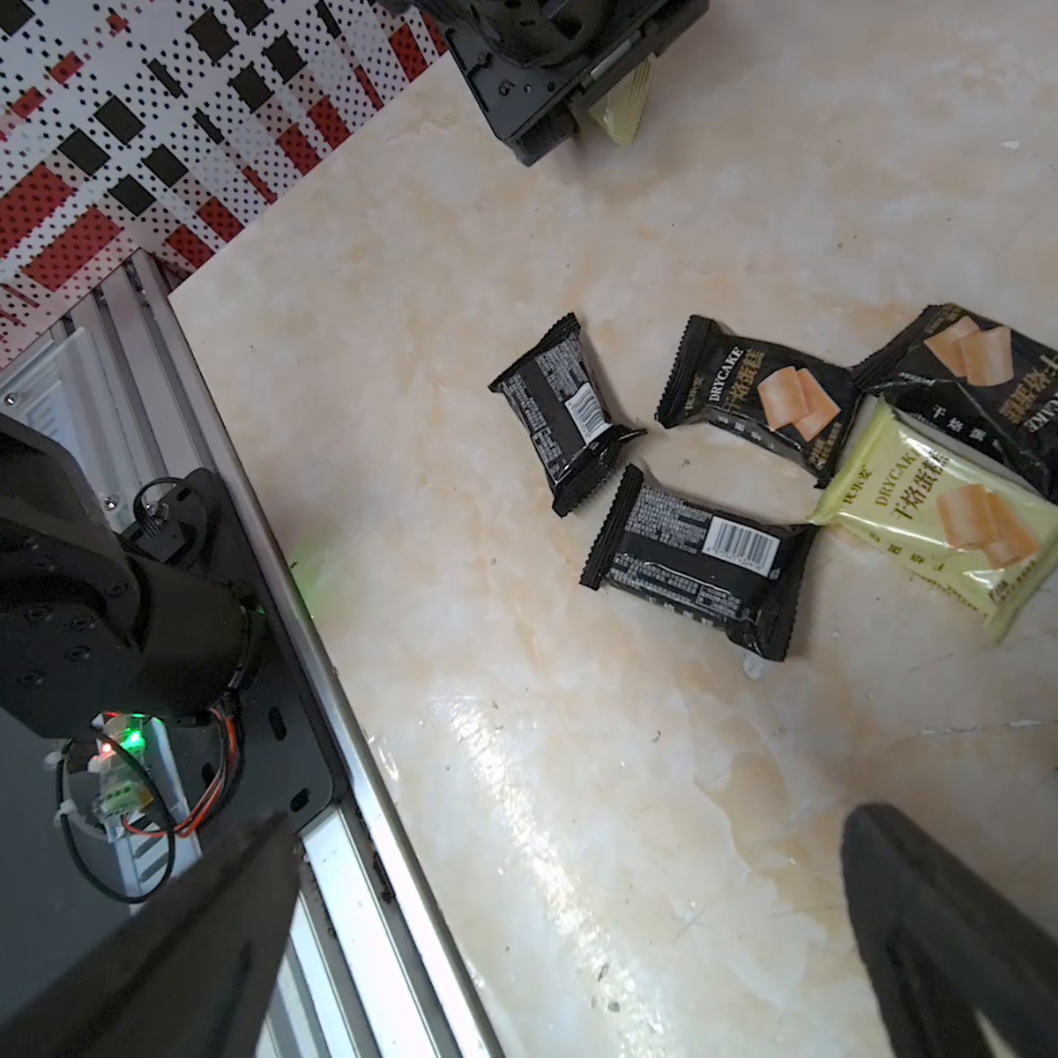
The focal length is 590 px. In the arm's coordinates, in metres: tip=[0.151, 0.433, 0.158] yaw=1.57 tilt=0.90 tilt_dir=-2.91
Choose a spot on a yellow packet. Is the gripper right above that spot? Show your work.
Yellow packet: pixel (958, 523)
Going straight down, the gripper lands at: (672, 824)
Gap right in the picture ~ 0.110 m
Gap up in the picture ~ 0.093 m
Picture right, in the arm's axes = (cos(yaw), sin(yaw)) = (cos(1.57), sin(1.57)) = (0.001, 1.000)
Picture up, in the arm's axes = (-sin(yaw), cos(yaw)) = (-1.000, 0.001)
Move = gap right * picture right + gap up * picture up = 0.110 * (0.001, 1.000) + 0.093 * (-1.000, 0.001) = (-0.093, 0.110) m
Target = tip + move = (0.151, 0.433) + (-0.093, 0.110) = (0.058, 0.543) m
Length of the move = sqrt((-0.093)**2 + 0.110**2) = 0.144 m
Lined up (within 0.02 m)? 0.144 >= 0.02, so no
